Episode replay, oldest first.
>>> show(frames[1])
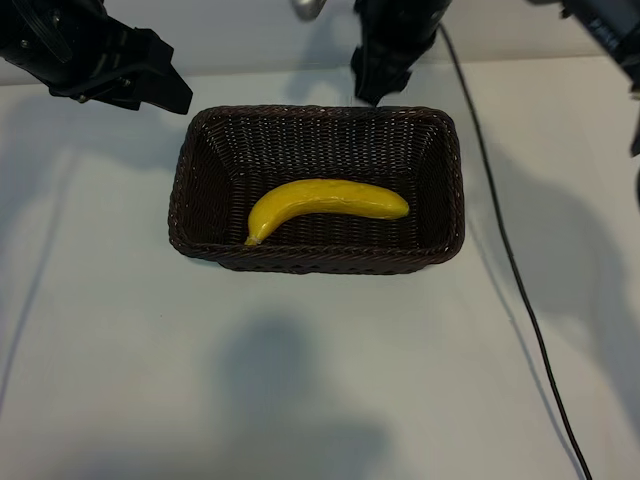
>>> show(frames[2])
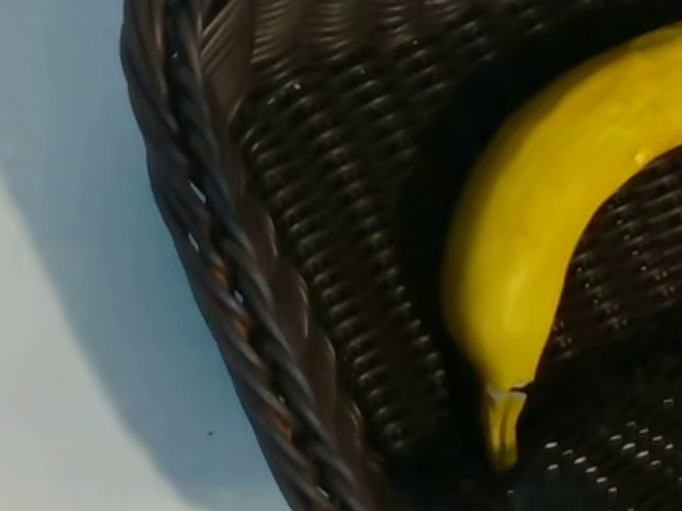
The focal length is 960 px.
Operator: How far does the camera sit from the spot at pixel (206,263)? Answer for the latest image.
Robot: 11.1 cm.
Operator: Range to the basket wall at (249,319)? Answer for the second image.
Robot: 11.1 cm.
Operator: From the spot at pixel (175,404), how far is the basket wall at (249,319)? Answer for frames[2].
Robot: 3.9 cm.
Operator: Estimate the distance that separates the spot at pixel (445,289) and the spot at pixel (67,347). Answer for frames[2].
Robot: 5.4 cm.
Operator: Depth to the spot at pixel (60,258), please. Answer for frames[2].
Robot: 14.0 cm.
